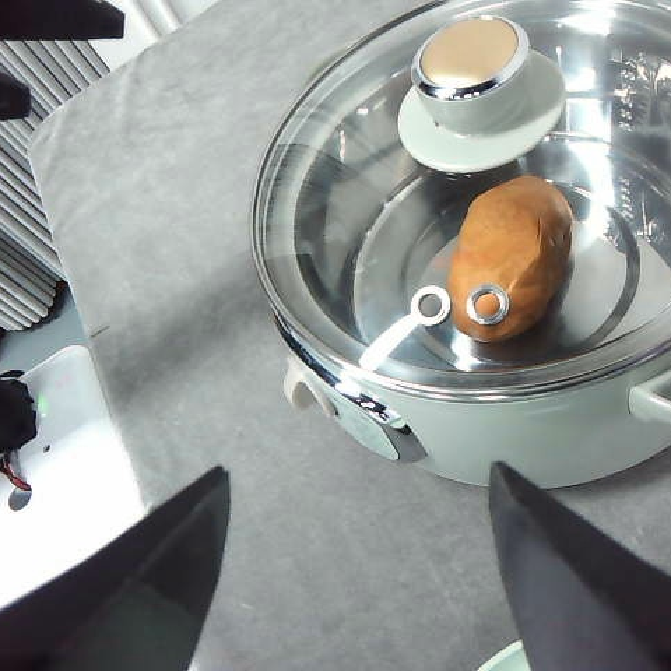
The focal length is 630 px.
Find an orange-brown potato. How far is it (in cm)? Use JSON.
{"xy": [515, 241], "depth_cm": 30.6}
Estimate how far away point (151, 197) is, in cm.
57.7
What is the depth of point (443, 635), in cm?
33.0
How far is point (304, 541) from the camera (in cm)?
37.7
